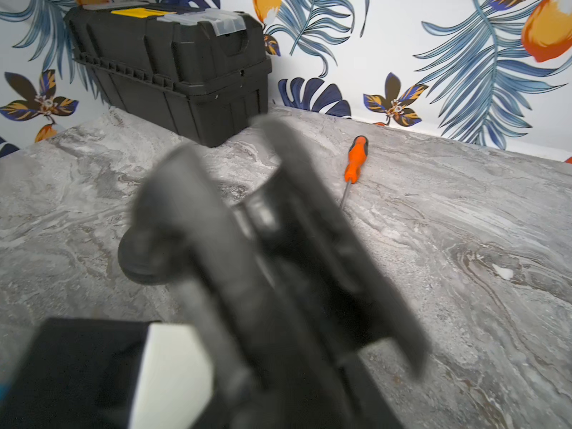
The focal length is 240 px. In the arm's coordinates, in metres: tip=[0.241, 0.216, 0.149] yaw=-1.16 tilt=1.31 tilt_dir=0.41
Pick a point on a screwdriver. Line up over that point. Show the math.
Screwdriver: pixel (357, 155)
Spot straight below the gripper: (297, 423)
Offset right in the picture ≈ 0.101 m
Offset up in the picture ≈ 0.335 m
Picture right, in the arm's axes = (cos(yaw), sin(yaw)) = (cos(-1.16), sin(-1.16)) = (0.399, -0.917)
Picture up, in the arm's axes = (-sin(yaw), cos(yaw)) = (0.917, 0.399)
Move = offset right × picture right + offset up × picture up = 0.101 × (0.399, -0.917) + 0.335 × (0.917, 0.399) = (0.347, 0.041) m
Target = tip + move = (0.241, 0.216) + (0.347, 0.041) = (0.588, 0.257) m
Length of the move = √(0.347² + 0.041²) = 0.349 m
Lined up before moving (within 0.02 m)? 0.349 ≥ 0.02, so no
